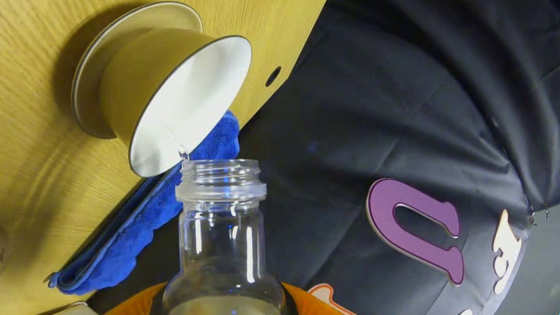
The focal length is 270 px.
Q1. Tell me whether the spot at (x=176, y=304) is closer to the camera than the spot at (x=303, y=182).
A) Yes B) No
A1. A

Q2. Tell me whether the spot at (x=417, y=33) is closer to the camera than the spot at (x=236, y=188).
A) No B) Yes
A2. A

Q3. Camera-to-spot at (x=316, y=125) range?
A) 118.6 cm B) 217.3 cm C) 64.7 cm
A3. C

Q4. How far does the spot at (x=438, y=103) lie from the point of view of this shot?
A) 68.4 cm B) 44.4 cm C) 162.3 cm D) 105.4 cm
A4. A

